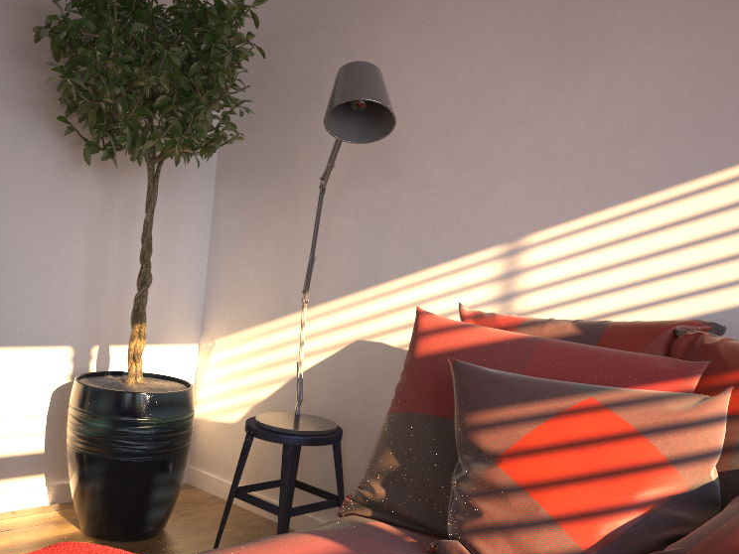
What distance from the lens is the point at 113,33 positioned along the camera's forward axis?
2778 mm

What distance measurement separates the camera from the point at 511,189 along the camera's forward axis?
2778 mm

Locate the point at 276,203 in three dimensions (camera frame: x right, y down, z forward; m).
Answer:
(-0.37, -0.29, 3.49)

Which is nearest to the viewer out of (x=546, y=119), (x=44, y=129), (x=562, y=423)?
(x=562, y=423)

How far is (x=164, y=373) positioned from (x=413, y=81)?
1.59 meters

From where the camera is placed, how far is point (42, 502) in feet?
10.7

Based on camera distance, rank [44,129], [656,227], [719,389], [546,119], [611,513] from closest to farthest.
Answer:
[611,513]
[719,389]
[656,227]
[546,119]
[44,129]

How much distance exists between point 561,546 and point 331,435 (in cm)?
137

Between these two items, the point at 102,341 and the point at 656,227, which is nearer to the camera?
the point at 656,227

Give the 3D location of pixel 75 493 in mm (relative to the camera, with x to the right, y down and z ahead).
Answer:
(-1020, 753, 3001)

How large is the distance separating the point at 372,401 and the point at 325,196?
2.60 feet

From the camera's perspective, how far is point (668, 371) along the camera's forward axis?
2.01 m

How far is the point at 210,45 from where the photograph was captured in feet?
9.64

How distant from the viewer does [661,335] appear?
2.22 m

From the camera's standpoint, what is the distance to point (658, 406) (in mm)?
1846

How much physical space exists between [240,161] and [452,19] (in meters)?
1.11

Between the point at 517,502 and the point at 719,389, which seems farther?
the point at 719,389

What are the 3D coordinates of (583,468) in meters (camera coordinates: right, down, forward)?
(0.42, 0.38, 1.71)

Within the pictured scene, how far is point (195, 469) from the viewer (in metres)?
3.75

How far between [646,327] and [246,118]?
6.52 feet

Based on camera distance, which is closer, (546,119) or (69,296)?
(546,119)

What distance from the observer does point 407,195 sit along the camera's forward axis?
305cm

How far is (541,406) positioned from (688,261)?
81 cm
